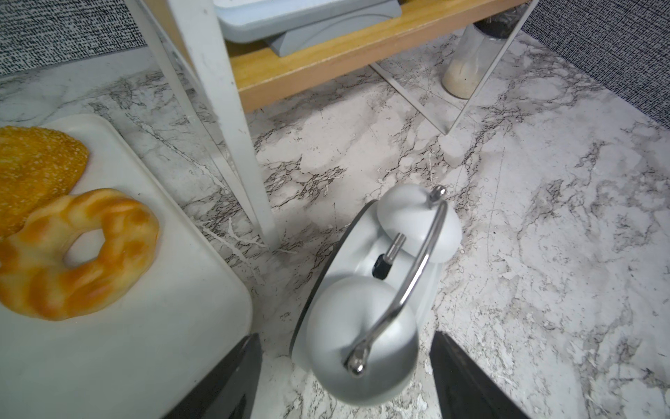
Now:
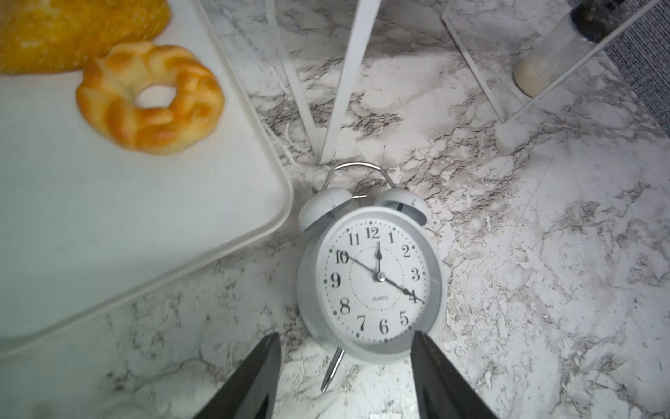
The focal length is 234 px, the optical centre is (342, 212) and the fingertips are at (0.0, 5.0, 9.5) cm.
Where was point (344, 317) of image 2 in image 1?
out of view
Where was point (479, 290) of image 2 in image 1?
[469, 323]
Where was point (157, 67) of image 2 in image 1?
[78, 219]
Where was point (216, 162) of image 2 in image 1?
[163, 292]
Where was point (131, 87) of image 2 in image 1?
[55, 249]
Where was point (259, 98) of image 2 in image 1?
[195, 204]
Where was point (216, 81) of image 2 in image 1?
[146, 206]
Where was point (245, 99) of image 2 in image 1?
[179, 211]
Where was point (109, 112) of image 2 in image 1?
[31, 292]
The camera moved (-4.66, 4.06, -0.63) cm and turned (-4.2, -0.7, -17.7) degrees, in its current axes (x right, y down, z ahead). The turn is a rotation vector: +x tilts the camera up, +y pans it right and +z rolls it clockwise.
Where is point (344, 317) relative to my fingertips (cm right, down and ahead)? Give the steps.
In image 1: out of view, so can't triangulate
Estimated depth ≈ 14.7 cm
Right of the camera ≈ 0.2 cm
Down from the camera ≈ 6.1 cm
Offset = (right, down, depth) - fingertips = (0.2, 6.1, 14.7) - (0.0, 5.0, 9.5) = (0.2, 1.1, 5.2) cm
Would closing now pinch that exact spot? no
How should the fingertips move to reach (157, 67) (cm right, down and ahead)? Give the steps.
In image 1: (78, 219)
Lens distortion: small
Without the rotation = (78, 219) rotated by (4.2, 0.7, 17.7) degrees = (94, 122)
Parallax in x = 94 - 157 = -63 px
Pixels from centre = 94 - 342 = -248 px
Depth = (focal length · move right - pixels from centre · move ahead) / parallax = (234 · (-4.66) - (-248) · (-0.63)) / (-63) = (-1090.44 - 156.24) / (-63) = -1246.68 / (-63) = 19.8 cm
Right of the camera ≈ -15.7 cm
Down from the camera ≈ -11.6 cm
Offset = (right, down, depth) - fingertips = (-15.7, -11.6, 19.8) - (0.0, 5.0, 9.5) = (-15.7, -16.6, 10.3) cm
Would closing now pinch that exact spot? no
